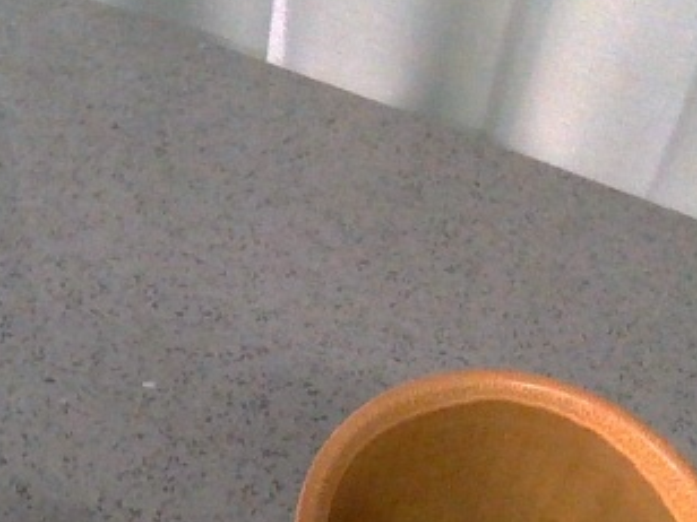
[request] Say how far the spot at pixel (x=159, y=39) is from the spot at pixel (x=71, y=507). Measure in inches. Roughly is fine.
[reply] Just about 12 in.
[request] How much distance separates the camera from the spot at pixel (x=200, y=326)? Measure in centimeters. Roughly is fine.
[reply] The depth is 35 cm.
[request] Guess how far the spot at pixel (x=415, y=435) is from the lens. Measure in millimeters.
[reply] Maybe 169 mm.
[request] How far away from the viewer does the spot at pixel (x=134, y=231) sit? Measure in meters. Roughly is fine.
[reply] Looks like 0.39 m.
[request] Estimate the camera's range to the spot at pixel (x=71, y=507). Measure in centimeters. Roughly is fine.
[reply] About 28 cm.
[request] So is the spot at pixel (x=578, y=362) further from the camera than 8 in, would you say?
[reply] yes
